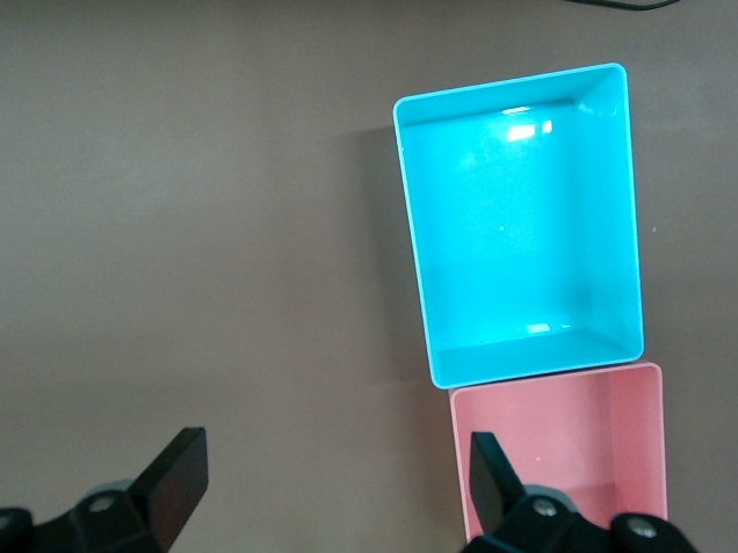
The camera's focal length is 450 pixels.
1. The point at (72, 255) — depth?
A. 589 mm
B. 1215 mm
A. 589 mm
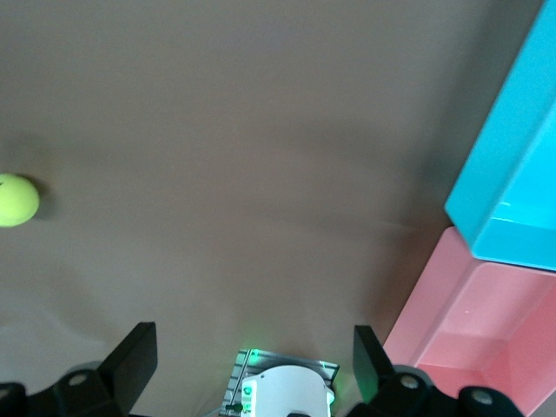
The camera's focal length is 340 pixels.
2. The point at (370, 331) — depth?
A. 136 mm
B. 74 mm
A. 136 mm
